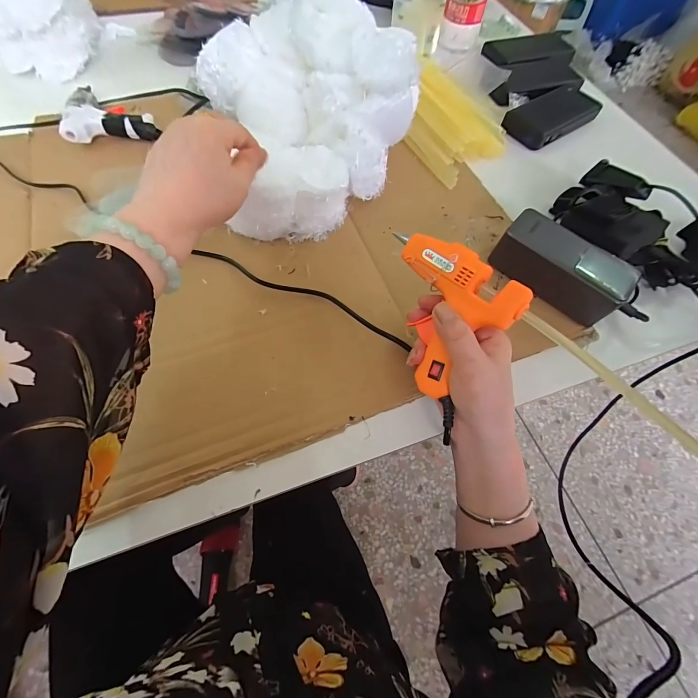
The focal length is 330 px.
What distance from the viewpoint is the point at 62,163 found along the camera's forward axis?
43.2cm

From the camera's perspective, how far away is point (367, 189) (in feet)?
1.324

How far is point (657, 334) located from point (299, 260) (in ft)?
1.386

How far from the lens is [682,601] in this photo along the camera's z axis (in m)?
0.930

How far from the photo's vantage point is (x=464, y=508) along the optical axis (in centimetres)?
28.9

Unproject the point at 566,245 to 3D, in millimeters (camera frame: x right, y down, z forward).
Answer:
(224, -106, 343)

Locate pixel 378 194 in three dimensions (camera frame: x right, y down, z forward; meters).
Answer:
(0.037, -0.193, 0.416)

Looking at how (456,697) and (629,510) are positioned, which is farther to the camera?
(629,510)

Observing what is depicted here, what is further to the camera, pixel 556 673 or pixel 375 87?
pixel 375 87

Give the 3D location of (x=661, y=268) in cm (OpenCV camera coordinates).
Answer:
(36.8, -9.5, 39.3)

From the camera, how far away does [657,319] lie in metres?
0.385

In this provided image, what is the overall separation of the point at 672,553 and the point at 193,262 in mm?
1448

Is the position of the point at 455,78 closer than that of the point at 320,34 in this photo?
No

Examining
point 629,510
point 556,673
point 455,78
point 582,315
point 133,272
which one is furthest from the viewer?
point 629,510

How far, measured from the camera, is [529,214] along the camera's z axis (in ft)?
1.168

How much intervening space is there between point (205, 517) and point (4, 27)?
749 mm

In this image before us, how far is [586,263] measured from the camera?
0.333 m

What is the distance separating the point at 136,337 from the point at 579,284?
0.395 meters

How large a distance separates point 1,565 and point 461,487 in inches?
11.41

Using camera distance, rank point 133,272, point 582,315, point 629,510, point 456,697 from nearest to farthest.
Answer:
point 133,272 → point 456,697 → point 582,315 → point 629,510

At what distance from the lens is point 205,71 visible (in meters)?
0.407

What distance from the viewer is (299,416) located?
300 millimetres

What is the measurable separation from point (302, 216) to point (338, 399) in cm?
21.2
